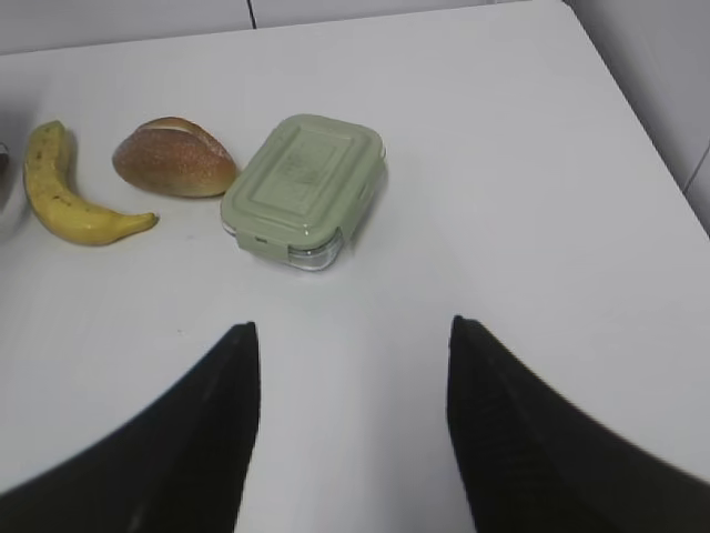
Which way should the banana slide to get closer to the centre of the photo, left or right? Right
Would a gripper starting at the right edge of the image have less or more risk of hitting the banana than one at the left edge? Less
